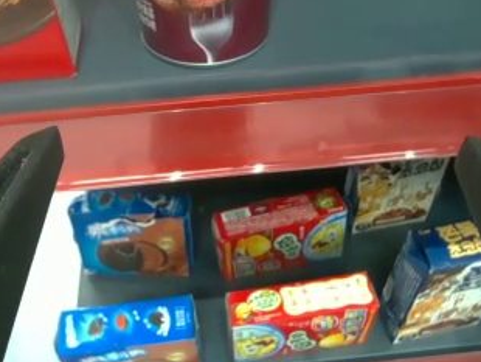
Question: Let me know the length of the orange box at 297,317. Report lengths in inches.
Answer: 5.4 inches.

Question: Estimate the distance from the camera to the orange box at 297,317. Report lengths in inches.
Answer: Maybe 18.4 inches.

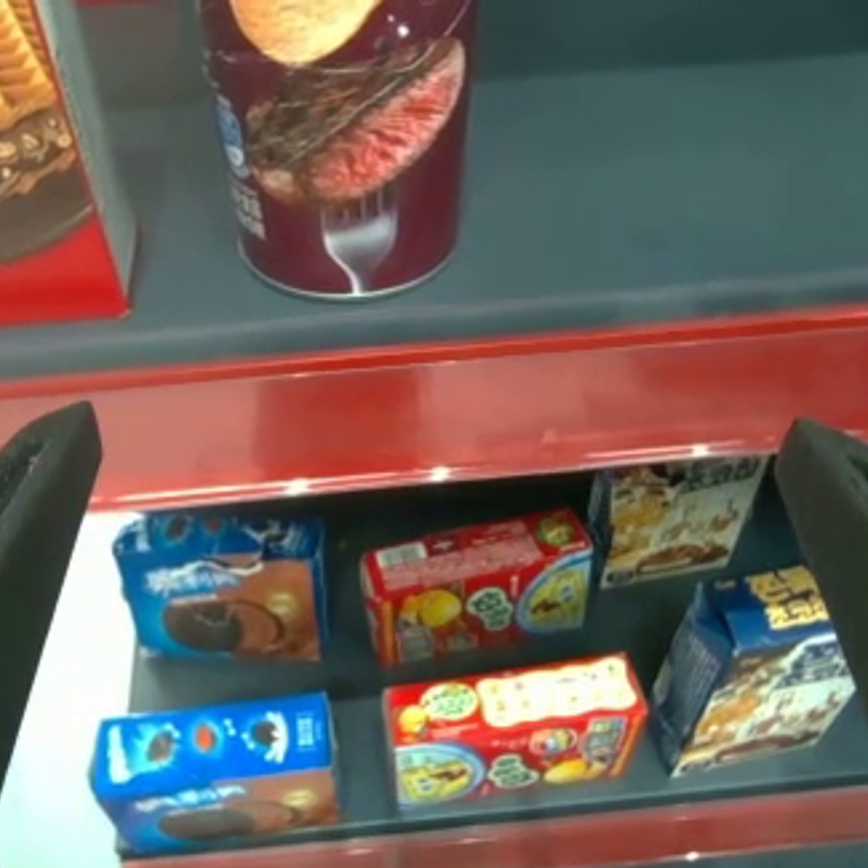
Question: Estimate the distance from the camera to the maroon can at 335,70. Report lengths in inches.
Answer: Maybe 7.6 inches.

